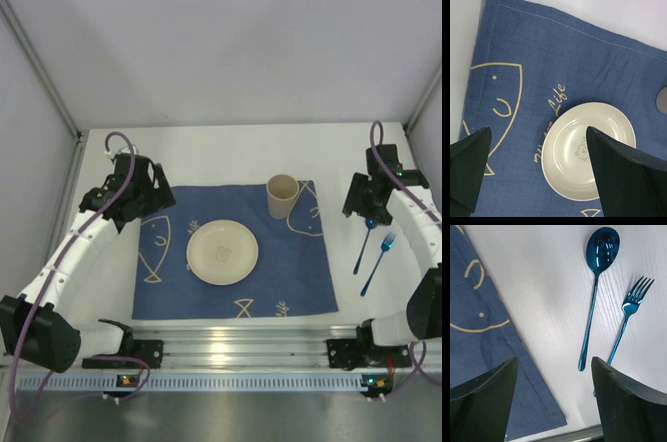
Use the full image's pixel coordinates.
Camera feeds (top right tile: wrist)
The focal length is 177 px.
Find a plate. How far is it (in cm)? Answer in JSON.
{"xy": [570, 153], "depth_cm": 35.4}
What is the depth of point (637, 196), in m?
0.072
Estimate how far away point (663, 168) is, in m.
0.065
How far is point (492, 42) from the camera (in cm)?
29.1
